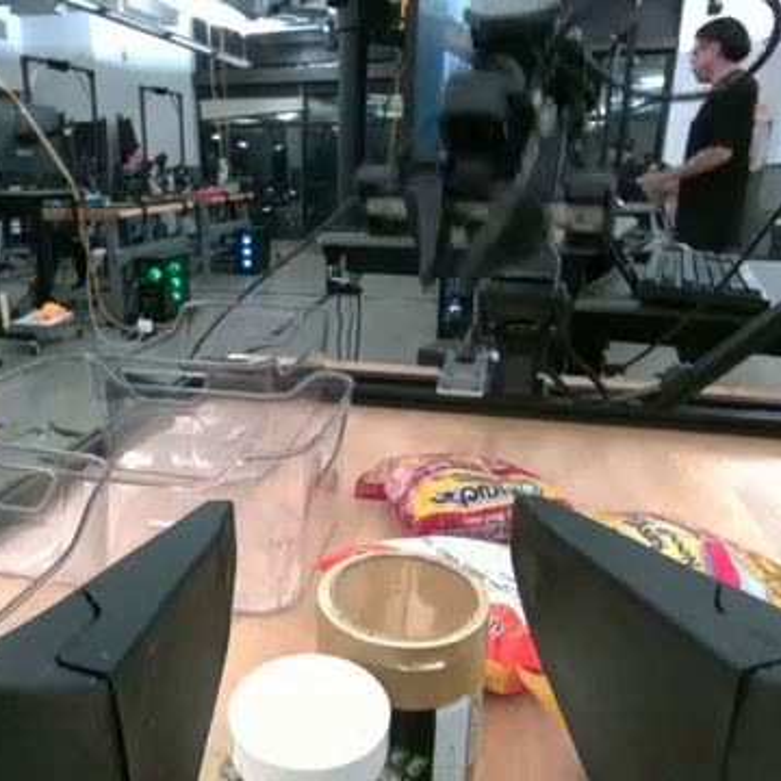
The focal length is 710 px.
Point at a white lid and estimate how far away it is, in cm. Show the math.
Location: (309, 703)
Edge pixels: (228, 718), (389, 718)
Span in pixels = 389 − 228 = 161 px
Real span ≈ 4.3 cm
Depth = focal length × real span ÷ span in pixels = 710 × 4.3 ÷ 161 = 19.0 cm
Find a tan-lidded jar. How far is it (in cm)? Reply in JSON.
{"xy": [400, 604], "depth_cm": 25.1}
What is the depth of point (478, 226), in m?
0.481
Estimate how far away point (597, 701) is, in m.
0.081
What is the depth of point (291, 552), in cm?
44.0
